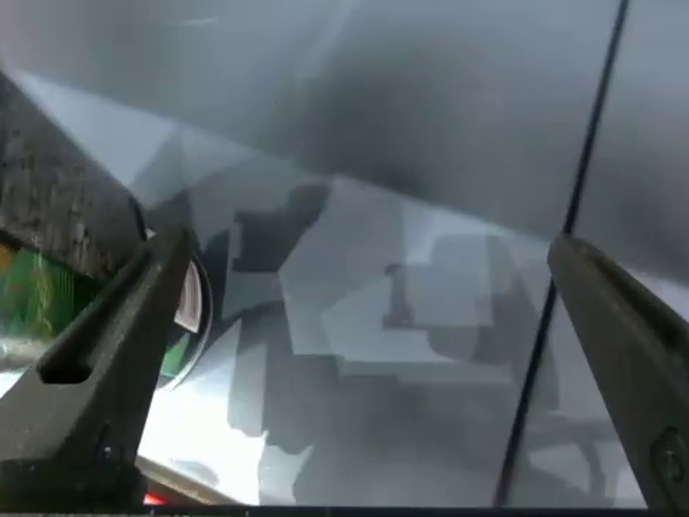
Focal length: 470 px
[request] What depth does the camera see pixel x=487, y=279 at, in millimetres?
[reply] Its depth is about 182 millimetres.
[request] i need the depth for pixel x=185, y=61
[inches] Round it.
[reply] 9 inches.
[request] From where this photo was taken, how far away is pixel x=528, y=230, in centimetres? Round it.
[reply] Somewhere near 19 centimetres.
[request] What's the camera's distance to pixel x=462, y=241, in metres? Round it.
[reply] Estimated at 0.19 metres.
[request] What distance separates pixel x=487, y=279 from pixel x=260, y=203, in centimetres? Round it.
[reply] 10 centimetres or so.
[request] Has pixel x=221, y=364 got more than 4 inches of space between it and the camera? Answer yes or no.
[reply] yes
